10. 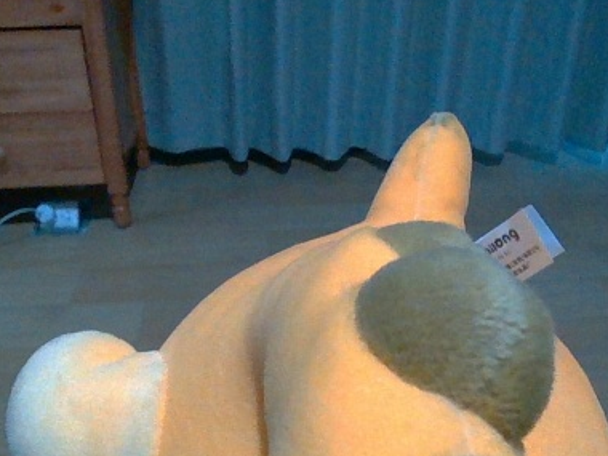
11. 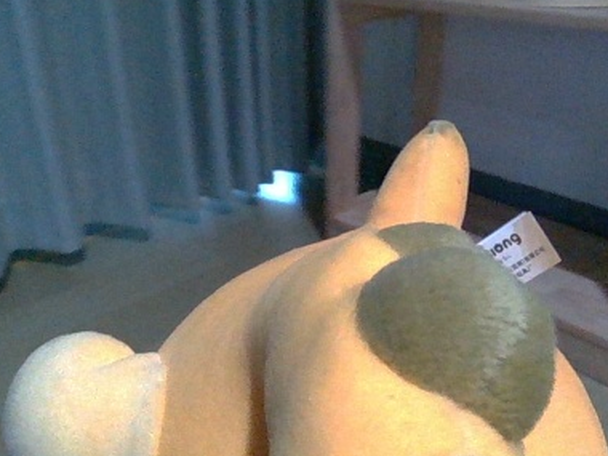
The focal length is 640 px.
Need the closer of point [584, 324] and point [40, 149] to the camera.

point [584, 324]

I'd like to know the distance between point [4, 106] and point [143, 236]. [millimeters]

347

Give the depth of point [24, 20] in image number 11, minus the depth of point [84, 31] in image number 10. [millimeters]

-150

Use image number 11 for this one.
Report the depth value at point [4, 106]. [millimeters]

1030

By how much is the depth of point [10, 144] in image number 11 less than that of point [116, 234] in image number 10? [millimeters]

259

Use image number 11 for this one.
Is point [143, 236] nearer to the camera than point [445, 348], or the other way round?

point [445, 348]

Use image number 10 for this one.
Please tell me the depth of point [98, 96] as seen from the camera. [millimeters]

1151

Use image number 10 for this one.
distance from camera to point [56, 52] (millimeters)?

1124

